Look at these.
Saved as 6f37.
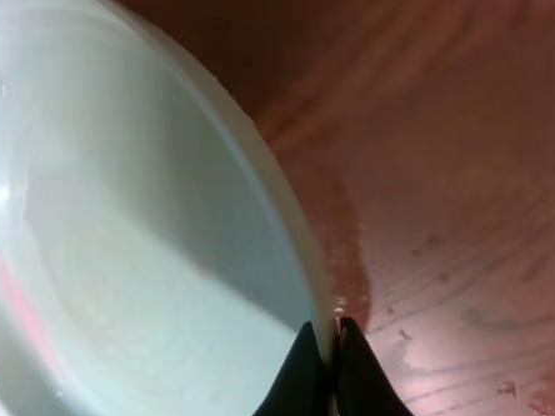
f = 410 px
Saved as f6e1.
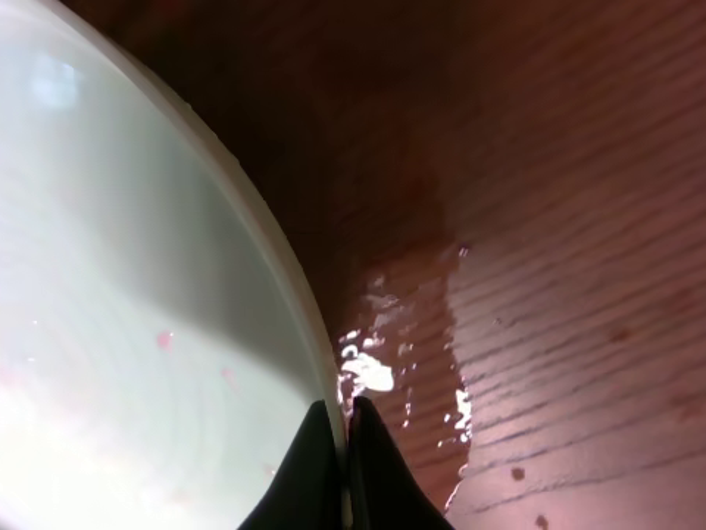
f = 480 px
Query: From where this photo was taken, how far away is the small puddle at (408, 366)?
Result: 13.5 cm, roughly.
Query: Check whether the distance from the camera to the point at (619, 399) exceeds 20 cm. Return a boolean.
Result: false
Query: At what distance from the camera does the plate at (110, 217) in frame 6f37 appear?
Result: 15.2 cm.
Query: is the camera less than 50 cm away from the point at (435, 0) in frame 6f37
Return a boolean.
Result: true
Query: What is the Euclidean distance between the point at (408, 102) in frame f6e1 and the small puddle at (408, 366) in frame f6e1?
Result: I get 7.1 cm.
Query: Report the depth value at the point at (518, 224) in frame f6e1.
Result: It's about 12.0 cm away.
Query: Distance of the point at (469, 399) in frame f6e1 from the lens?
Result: That's 13.8 cm.
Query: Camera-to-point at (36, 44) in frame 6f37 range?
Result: Maybe 12.8 cm.
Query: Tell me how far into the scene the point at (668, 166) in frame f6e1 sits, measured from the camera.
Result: It's 11.3 cm away.
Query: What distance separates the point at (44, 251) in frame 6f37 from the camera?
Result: Close to 16.8 cm.
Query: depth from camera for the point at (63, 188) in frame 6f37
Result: Looks like 15.3 cm.
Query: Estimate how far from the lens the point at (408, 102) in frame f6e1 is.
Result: I'd say 11.1 cm.
